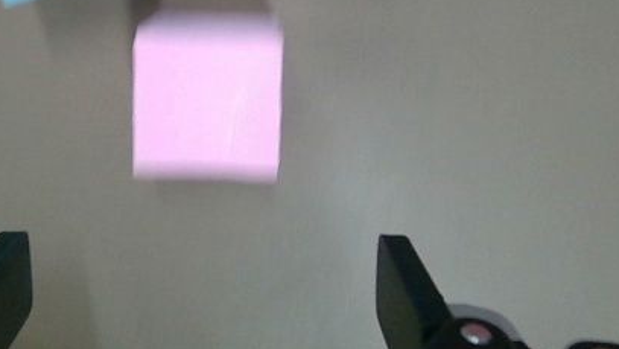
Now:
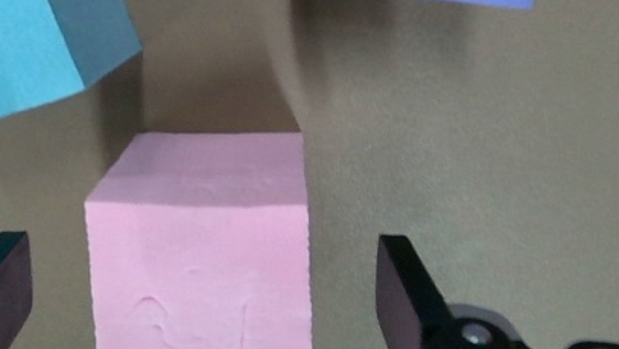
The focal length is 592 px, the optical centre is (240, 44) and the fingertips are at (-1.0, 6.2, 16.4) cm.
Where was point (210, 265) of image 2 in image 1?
[216, 77]
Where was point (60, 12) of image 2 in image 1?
out of view
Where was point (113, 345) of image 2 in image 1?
[148, 129]
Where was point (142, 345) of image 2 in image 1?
[167, 130]
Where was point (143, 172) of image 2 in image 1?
[169, 25]
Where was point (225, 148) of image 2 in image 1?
[222, 18]
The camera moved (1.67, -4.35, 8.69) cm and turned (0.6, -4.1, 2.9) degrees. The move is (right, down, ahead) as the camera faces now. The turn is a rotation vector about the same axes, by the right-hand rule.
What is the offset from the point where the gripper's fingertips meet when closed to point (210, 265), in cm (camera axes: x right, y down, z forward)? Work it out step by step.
Same point in image 1: (216, 77)
Lens distortion: small
Corrected for the turn = (216, 77) rotated by (-0.6, 4.1, -2.9) degrees = (260, 83)
Parallax in y = 83 - 265 = -182 px
Pixels from centre = 83 - 44 = 39 px
Depth = (focal length · move down - pixels from centre · move ahead) / parallax = (592 · (-4.35) - 39 · 8.69) / (-182) = (-2575.2 - 338.91) / (-182) = -2914.11 / (-182) = 16.0 cm
Right of the camera = (x - centre x) · depth / focal length = (210 - 240) · 16.0 / 592 = -0.8 cm
Down from the camera = (y - centre y) · depth / focal length = (265 - 44) · 16.0 / 592 = 6.0 cm
Offset = (right, down, depth) - fingertips = (-0.8, 6.0, 16.0) - (-1.0, 6.2, 16.4) = (0.2, -0.2, -0.4) cm
Between the fingers? yes
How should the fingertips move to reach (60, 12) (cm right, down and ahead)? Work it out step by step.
Same point in image 1: out of view, so can't triangulate
Estimated depth ≈ 15.7 cm
Right of the camera = (x - centre x) · depth / focal length = (60 - 240) · 15.7 / 592 = -4.8 cm
Down from the camera = (y - centre y) · depth / focal length = (12 - 44) · 15.7 / 592 = -0.8 cm
Offset = (right, down, depth) - fingertips = (-4.8, -0.8, 15.7) - (-1.0, 6.2, 16.4) = (-3.8, -7.0, -0.7) cm
Between the fingers? no
